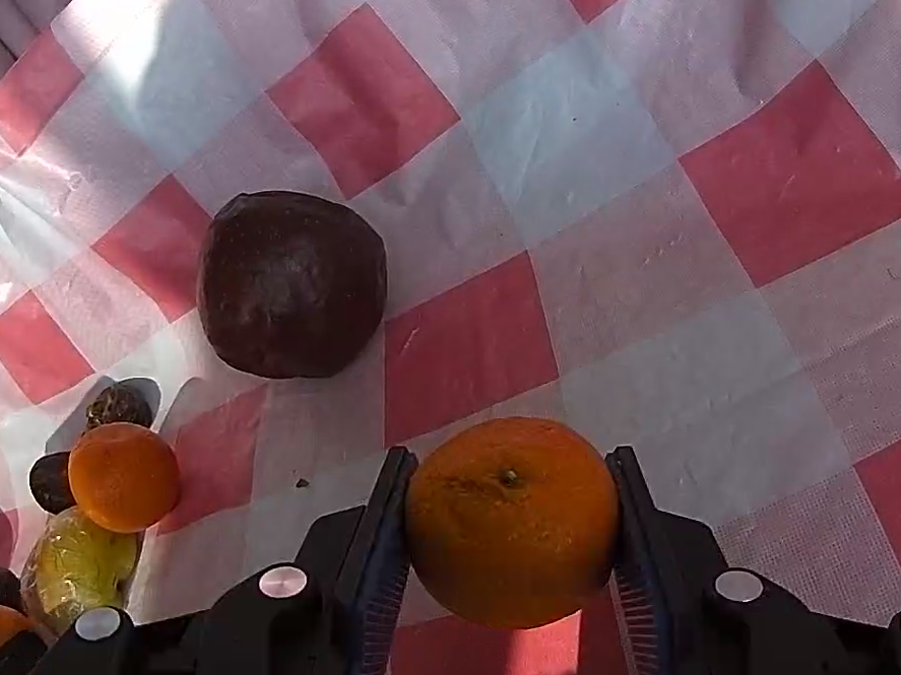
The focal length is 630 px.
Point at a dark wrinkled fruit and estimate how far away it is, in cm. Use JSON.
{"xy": [47, 479], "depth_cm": 21.9}
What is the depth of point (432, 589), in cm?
10.1
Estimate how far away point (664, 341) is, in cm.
15.6
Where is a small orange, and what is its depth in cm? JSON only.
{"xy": [515, 507], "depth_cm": 9.3}
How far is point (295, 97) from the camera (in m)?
0.210
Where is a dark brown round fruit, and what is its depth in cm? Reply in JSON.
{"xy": [295, 273], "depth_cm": 17.7}
